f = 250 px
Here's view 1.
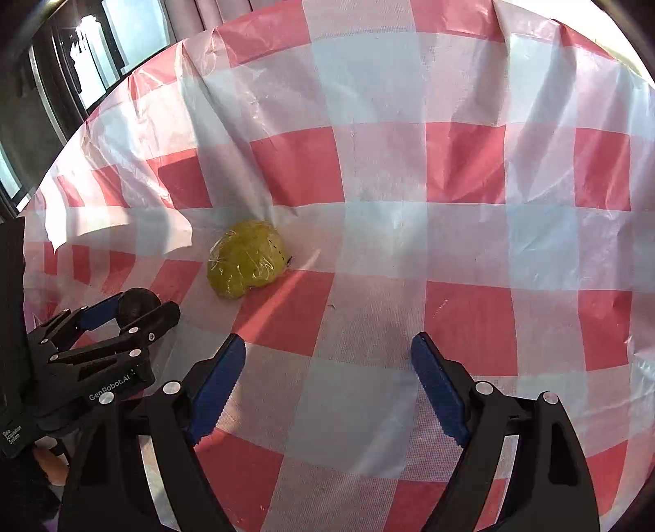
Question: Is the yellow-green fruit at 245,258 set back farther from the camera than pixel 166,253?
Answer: No.

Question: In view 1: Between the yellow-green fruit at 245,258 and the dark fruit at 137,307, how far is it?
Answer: 0.098 meters.

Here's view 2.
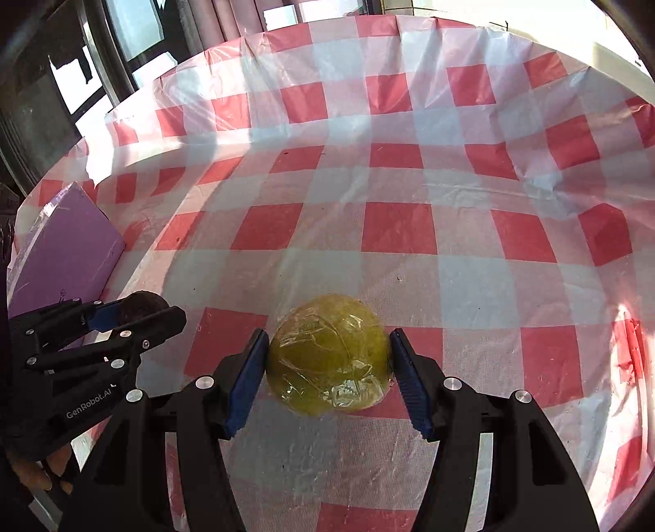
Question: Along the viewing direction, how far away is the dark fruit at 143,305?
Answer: 0.133 meters.

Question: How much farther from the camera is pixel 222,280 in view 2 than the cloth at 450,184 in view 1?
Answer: 0.047 meters.

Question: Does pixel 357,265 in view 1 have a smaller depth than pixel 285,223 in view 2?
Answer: Yes.

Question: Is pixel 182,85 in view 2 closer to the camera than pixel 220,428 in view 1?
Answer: No.

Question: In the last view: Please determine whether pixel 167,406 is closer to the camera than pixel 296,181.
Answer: Yes.

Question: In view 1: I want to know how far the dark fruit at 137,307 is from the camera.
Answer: 0.148 meters.

